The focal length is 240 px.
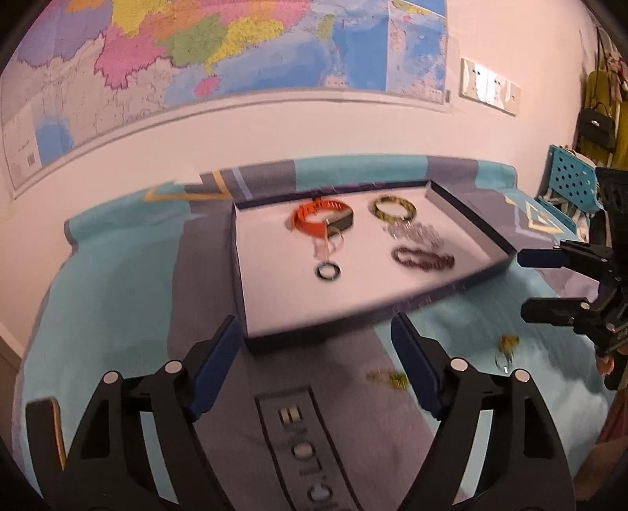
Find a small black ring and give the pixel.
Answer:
(327, 271)

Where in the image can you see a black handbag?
(597, 128)

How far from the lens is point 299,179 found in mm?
358

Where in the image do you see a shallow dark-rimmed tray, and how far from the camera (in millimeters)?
[446,208], 318 millimeters

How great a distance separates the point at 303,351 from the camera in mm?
169

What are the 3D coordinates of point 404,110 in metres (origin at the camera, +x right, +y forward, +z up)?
(0.156, 0.349, 0.251)

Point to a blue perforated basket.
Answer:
[569,177]

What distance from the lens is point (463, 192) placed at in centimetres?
38.4

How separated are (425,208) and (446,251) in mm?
98

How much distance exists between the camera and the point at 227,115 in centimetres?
28.8

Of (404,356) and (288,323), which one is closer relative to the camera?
(404,356)

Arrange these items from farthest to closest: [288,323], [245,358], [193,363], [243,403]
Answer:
1. [288,323]
2. [245,358]
3. [243,403]
4. [193,363]

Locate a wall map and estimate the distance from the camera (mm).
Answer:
(220, 55), 226 mm

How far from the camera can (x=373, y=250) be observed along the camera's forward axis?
253mm

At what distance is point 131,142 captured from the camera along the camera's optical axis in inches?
10.08

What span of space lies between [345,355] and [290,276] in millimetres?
91

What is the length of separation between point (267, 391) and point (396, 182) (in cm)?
30.8

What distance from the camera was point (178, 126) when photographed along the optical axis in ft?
0.895

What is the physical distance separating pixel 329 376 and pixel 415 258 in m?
0.156

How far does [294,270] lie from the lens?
0.230 m

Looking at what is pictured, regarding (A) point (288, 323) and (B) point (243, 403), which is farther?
(A) point (288, 323)

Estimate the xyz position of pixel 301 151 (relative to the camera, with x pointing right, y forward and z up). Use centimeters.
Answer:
(-2.2, 35.3, 16.0)

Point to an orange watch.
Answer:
[320, 214]
